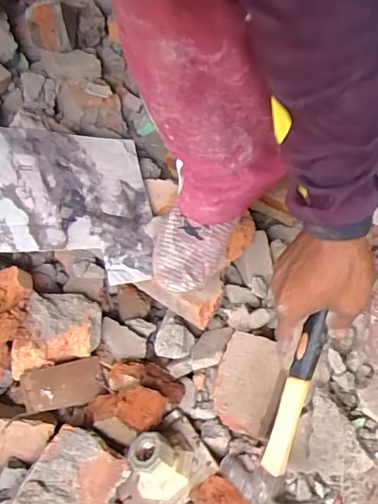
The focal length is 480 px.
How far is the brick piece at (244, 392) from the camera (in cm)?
63.7
